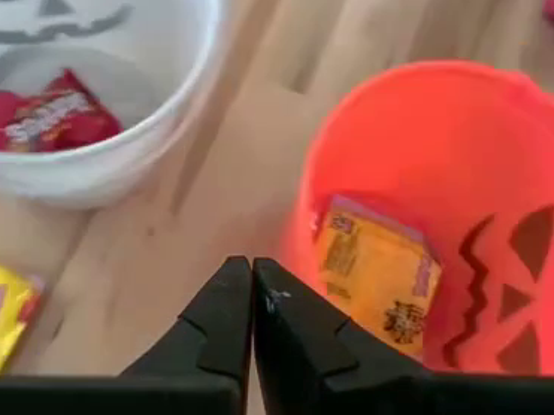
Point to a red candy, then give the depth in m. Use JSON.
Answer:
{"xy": [48, 115], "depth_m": 0.253}

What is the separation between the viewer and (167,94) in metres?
0.279

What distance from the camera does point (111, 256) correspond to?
0.268 metres

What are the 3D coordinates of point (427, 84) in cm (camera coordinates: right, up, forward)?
(6.4, 5.4, 21.9)

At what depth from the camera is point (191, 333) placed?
0.223 feet

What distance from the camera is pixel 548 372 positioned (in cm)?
21.5

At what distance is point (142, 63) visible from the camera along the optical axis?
0.288 metres

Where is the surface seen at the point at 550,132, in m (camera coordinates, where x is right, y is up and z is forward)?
(0.118, 0.033, 0.228)

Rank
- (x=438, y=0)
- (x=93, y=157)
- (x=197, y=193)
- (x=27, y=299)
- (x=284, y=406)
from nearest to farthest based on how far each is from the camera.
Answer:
(x=284, y=406) → (x=93, y=157) → (x=27, y=299) → (x=197, y=193) → (x=438, y=0)

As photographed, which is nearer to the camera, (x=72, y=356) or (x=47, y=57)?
(x=72, y=356)

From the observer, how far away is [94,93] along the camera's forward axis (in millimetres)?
281

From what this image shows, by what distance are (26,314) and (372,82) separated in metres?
0.203

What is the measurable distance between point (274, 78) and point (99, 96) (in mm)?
117

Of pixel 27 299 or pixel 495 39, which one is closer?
pixel 27 299

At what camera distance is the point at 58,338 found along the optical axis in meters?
0.248

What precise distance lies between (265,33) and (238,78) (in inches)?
1.67

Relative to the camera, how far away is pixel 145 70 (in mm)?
290

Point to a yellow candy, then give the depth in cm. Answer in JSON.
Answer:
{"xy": [374, 267], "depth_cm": 28.6}

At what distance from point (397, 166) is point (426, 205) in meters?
0.036
